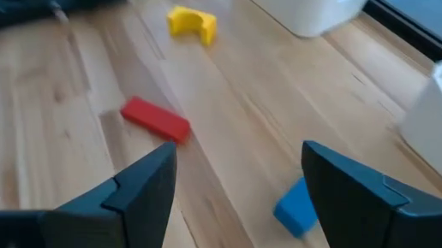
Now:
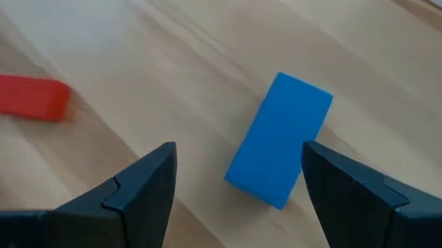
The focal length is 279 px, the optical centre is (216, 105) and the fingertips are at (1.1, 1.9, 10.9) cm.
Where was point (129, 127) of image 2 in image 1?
[219, 164]
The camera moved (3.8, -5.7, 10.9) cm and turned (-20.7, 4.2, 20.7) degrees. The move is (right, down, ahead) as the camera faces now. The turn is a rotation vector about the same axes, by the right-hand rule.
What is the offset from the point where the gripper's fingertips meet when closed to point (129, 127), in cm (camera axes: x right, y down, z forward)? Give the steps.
Same point in image 1: (219, 164)
Lens distortion: small
With the camera's turn undone = (219, 164) rotated by (20.7, -4.2, -20.7) degrees = (201, 63)
Disparity in x = 201 - 129 = 72 px
Pixels from centre = 201 - 216 = -15 px
Depth = (focal length * move right - pixels from centre * move ahead) / disparity = (279 * 3.8 - (-15) * 10.9) / 72 = (1060.2 - (-163.5)) / 72 = 1223.7 / 72 = 17.0 cm
Right of the camera = (x - centre x) * depth / focal length = (129 - 216) * 17.0 / 279 = -5.3 cm
Down from the camera = (y - centre y) * depth / focal length = (127 - 105) * 17.0 / 279 = 1.3 cm
Offset = (right, down, depth) - fingertips = (-5.3, 1.3, 17.0) - (1.1, 1.9, 10.9) = (-6.4, -0.6, 6.1) cm
Is that point where the fingertips would close? no
